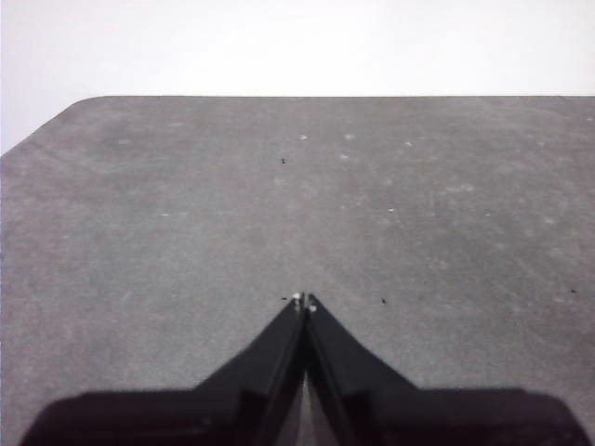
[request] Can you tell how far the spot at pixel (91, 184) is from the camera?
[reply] 45.6 centimeters
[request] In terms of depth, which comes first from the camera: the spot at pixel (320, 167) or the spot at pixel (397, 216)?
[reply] The spot at pixel (397, 216)
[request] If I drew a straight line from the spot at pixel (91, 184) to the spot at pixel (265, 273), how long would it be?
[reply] 24.8 centimeters
